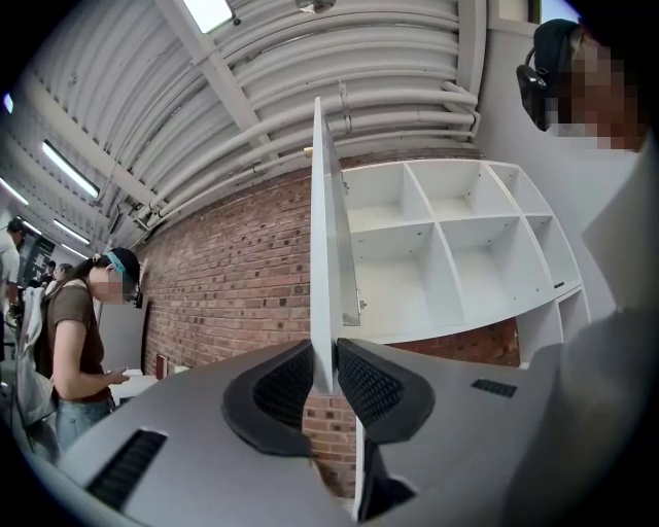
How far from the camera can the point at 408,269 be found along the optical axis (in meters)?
0.61

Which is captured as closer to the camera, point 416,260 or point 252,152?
point 416,260

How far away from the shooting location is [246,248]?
3.233ft

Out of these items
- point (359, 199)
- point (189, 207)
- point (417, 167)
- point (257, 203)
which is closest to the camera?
point (417, 167)

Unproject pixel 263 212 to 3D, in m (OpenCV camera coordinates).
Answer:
(-0.486, -0.383, 1.089)

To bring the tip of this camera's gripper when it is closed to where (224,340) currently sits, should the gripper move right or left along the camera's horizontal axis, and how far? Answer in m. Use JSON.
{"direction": "left", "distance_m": 0.614}

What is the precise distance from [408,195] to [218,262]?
4.128ft

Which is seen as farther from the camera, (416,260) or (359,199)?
(359,199)

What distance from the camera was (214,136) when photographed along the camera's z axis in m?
1.06

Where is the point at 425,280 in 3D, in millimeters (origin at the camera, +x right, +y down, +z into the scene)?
(374, 66, 532)

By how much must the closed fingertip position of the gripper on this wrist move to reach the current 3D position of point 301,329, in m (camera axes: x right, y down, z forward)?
(-0.133, 0.263, 0.585)

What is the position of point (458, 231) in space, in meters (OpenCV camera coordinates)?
(0.466, -0.115, 0.449)

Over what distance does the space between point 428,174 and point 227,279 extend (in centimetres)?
129.0

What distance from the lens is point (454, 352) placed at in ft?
1.60

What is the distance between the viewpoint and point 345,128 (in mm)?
867

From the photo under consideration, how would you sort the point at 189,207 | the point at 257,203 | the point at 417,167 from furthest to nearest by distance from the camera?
1. the point at 189,207
2. the point at 257,203
3. the point at 417,167

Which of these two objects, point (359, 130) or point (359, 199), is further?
point (359, 130)

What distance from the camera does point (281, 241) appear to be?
92.9cm

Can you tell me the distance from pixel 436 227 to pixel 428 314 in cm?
32.8

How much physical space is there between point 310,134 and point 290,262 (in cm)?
93.7

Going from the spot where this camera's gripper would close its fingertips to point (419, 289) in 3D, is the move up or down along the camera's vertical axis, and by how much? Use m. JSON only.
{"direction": "down", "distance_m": 0.053}

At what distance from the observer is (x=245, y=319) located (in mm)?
784

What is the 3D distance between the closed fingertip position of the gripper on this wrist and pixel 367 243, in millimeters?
449

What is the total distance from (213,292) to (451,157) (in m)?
2.04

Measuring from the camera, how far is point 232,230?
1115 millimetres

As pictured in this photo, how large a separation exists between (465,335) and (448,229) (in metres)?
0.47

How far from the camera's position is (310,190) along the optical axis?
105.1 cm
